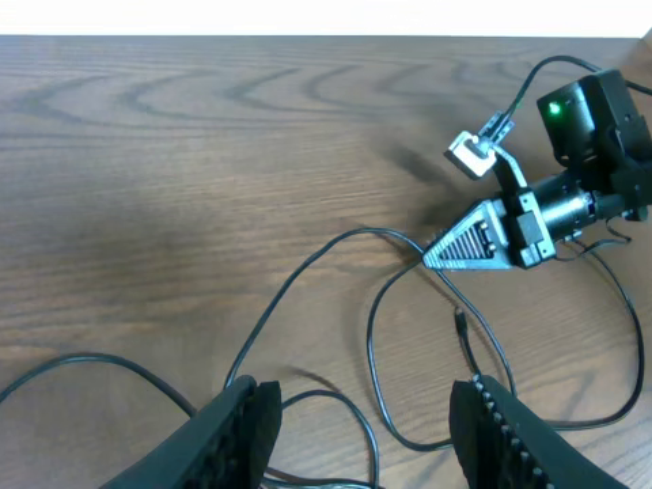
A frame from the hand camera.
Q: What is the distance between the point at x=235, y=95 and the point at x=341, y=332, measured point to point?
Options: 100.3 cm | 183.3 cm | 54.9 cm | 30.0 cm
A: 30.0 cm
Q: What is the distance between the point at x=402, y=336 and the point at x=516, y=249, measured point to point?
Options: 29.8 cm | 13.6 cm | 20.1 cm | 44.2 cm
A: 13.6 cm
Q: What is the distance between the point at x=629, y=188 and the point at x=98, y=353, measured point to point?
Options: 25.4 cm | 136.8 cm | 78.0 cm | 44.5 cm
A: 44.5 cm
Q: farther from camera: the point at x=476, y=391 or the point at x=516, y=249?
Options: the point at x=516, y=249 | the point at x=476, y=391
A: the point at x=516, y=249
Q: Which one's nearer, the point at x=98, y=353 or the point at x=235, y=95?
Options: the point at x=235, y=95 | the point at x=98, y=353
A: the point at x=98, y=353
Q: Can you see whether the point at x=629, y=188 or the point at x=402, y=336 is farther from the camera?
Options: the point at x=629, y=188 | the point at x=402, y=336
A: the point at x=402, y=336
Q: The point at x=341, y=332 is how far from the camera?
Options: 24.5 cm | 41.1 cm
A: 41.1 cm
